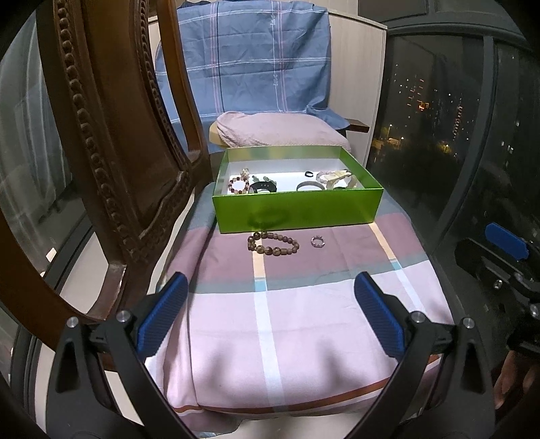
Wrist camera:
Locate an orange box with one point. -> not in this picture
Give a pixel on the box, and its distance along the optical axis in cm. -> (297, 211), 31.5 cm
